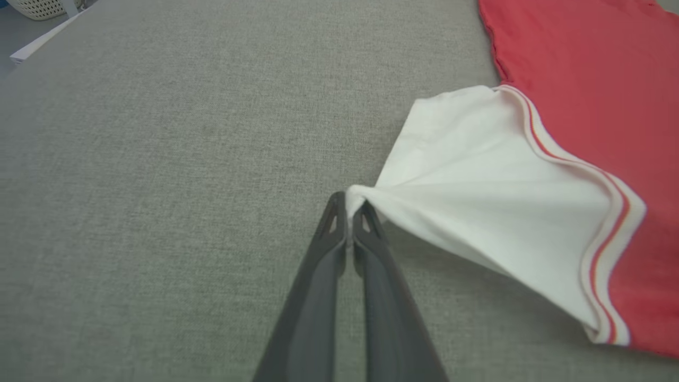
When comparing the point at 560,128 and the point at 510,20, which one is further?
the point at 510,20

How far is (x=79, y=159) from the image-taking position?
13.9 cm

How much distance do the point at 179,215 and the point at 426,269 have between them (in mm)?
123

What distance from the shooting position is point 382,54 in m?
0.192

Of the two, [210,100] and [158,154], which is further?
[210,100]

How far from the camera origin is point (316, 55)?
189mm

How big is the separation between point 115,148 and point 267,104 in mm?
89

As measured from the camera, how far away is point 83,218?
124 millimetres

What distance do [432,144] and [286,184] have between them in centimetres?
8.4

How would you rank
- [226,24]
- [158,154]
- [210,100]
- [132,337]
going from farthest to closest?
[226,24]
[210,100]
[158,154]
[132,337]

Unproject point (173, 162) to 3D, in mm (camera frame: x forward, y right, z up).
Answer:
(140, -90, 11)

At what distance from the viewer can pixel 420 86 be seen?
0.577 ft

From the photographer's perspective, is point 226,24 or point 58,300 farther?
point 226,24

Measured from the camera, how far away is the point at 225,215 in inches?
5.05

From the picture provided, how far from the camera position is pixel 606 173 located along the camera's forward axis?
0.139 meters

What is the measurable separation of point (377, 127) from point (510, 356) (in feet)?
0.426

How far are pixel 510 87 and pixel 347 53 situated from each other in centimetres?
11.5

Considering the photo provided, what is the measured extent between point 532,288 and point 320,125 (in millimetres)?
138

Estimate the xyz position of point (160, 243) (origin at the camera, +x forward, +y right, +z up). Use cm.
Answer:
(12.1, -8.5, -2.9)

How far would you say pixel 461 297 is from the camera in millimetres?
118

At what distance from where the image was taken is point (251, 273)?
0.387 ft

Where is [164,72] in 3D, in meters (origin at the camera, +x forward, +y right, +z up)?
(0.176, -0.121, 0.076)

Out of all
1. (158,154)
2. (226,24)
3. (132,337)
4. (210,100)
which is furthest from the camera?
(226,24)
